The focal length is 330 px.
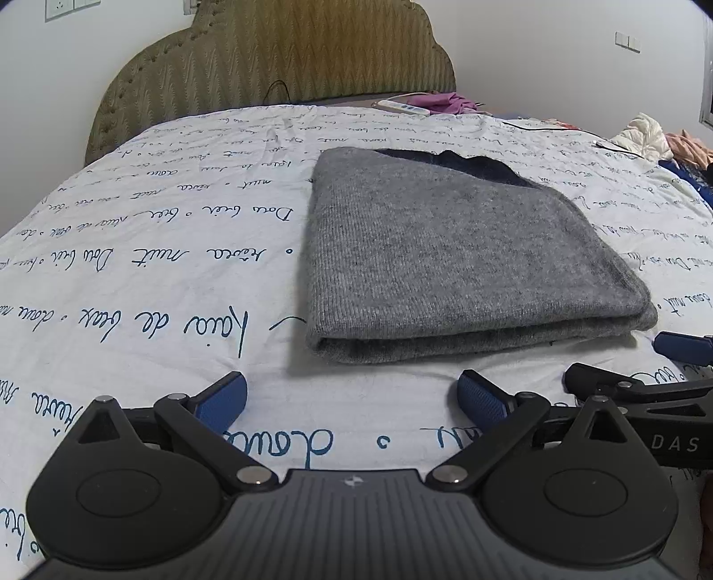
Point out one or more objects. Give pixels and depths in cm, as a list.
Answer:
- bedsheet (146,267): 18.8 cm
- white remote (400,106): 89.4 cm

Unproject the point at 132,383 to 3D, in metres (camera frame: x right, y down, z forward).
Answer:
(-0.100, 0.039, 0.123)

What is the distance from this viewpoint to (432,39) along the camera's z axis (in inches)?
56.18

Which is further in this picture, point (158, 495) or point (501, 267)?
point (501, 267)

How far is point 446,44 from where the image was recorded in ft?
5.206

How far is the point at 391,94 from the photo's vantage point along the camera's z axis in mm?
1412

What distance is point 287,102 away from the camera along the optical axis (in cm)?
101.5

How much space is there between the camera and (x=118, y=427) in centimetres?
6.5

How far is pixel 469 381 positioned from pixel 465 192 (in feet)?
0.476

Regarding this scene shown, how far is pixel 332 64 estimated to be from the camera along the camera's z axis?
106.5cm

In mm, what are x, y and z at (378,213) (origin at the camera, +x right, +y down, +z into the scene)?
(14, -47, 185)

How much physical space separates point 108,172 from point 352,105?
3.103 ft

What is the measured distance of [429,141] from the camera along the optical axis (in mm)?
462

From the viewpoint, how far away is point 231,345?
15.0 cm

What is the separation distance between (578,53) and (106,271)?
2274mm

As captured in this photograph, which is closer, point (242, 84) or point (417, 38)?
point (242, 84)

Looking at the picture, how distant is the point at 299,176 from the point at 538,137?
600 mm

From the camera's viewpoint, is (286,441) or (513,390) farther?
(513,390)
